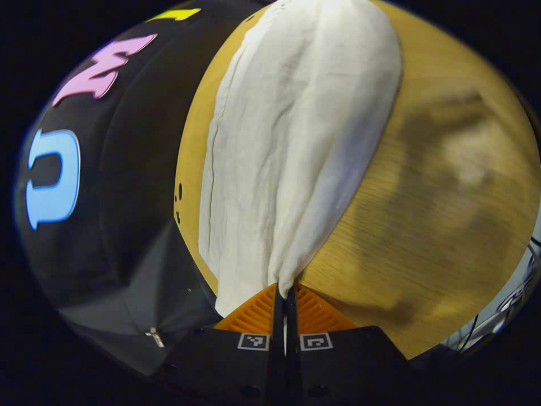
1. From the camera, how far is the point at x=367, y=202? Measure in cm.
about 10.3cm
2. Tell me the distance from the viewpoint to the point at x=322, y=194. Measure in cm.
about 11.9cm
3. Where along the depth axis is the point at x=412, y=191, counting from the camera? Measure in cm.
about 8.0cm
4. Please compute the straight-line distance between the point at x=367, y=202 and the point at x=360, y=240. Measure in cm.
about 3.0cm
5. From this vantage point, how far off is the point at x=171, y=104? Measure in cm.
about 43.1cm
